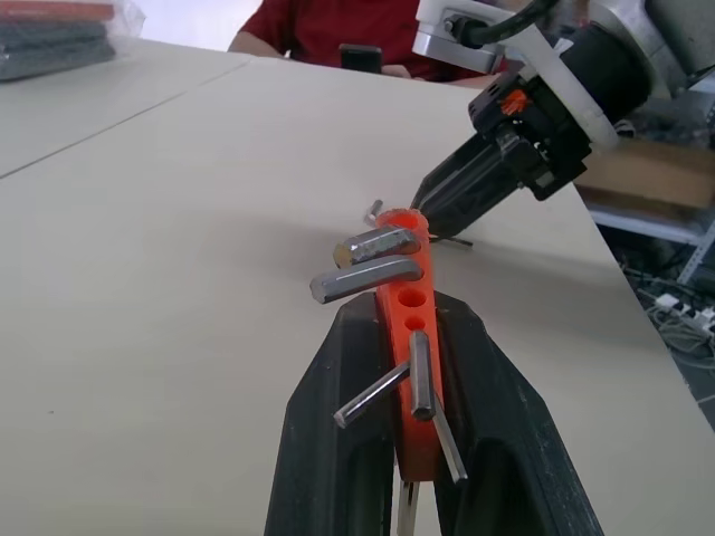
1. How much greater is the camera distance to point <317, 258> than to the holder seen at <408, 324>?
roughly 15.7 centimetres
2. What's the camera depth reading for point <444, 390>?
roughly 6.9 centimetres
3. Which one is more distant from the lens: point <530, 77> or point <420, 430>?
point <530, 77>
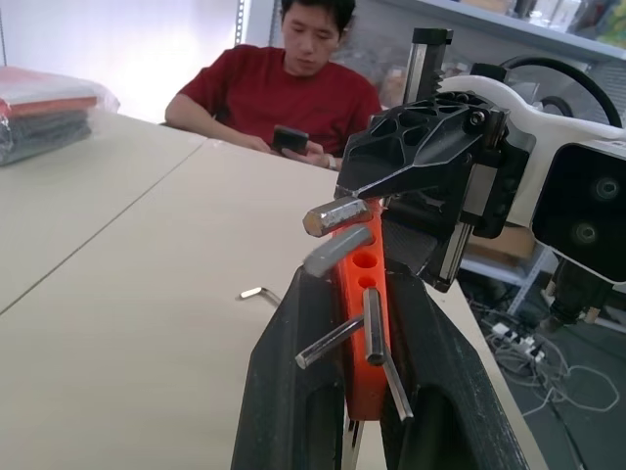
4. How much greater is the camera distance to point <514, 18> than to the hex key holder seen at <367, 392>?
roughly 114.9 centimetres
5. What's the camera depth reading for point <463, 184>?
roughly 14.0 centimetres
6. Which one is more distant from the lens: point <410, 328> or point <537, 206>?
point <537, 206>
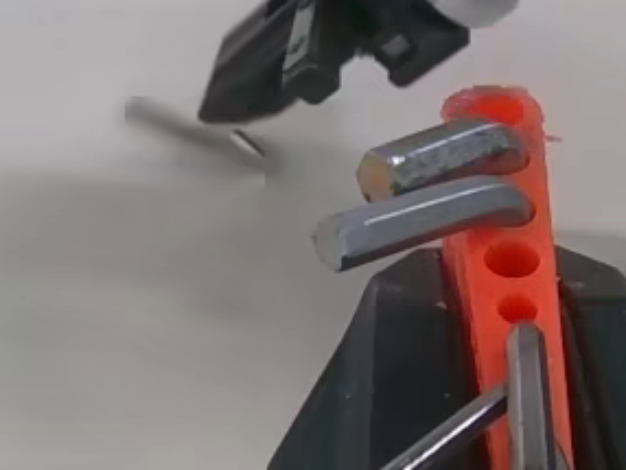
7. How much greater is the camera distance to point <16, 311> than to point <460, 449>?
roughly 16.9 centimetres
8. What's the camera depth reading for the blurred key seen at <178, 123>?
roughly 31.0 centimetres
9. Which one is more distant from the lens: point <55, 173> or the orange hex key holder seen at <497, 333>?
point <55, 173>
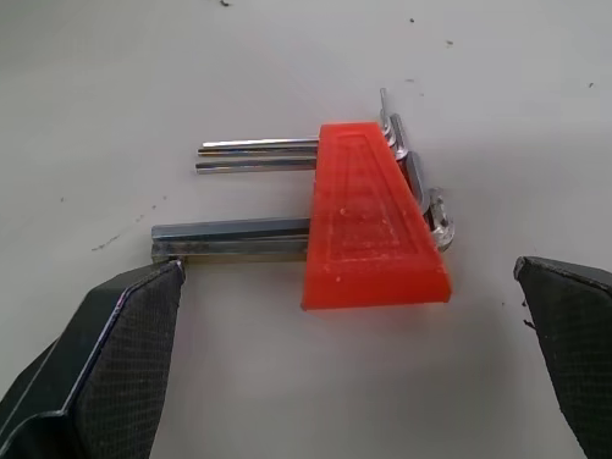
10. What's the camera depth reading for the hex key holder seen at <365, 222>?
roughly 10.0 centimetres
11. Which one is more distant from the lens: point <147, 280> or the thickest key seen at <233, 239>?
the thickest key seen at <233, 239>
